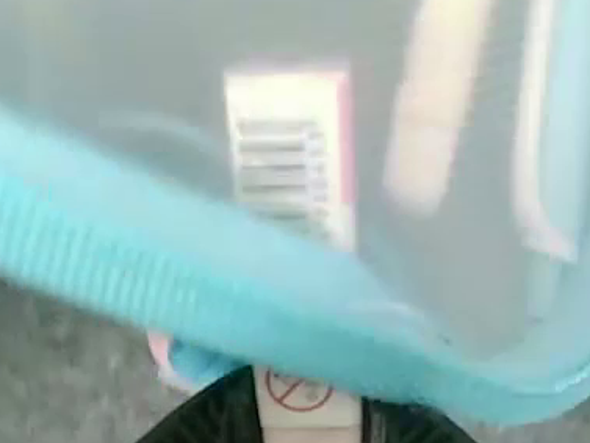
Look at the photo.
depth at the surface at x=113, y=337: 0.210 m.
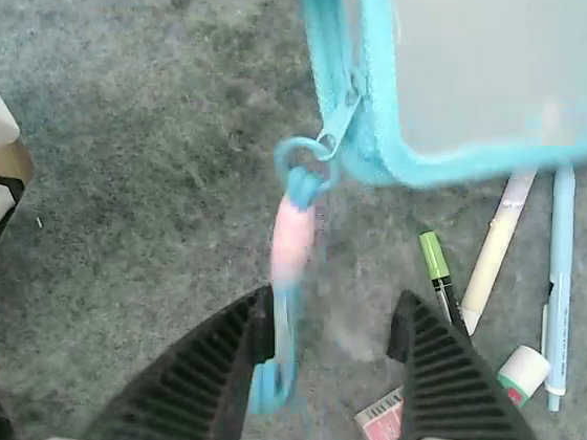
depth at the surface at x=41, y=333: 0.228 m.
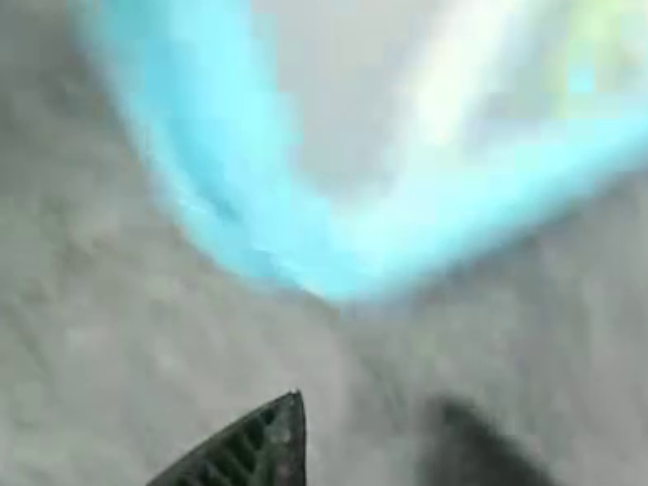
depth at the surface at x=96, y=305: 0.179 m.
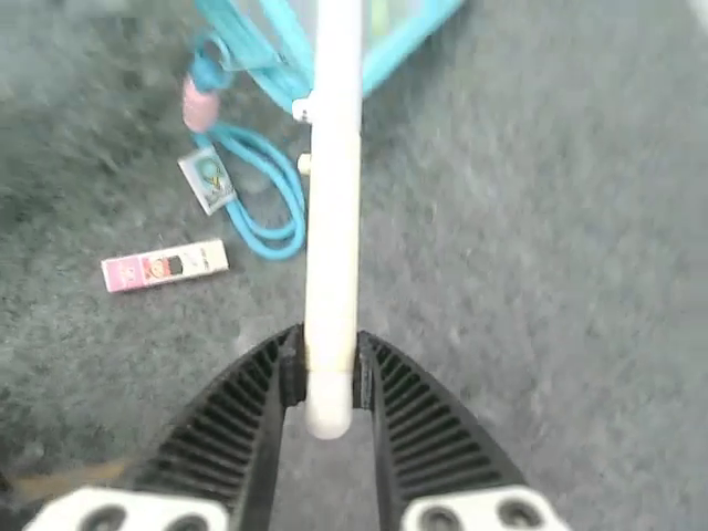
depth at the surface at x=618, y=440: 0.344 m.
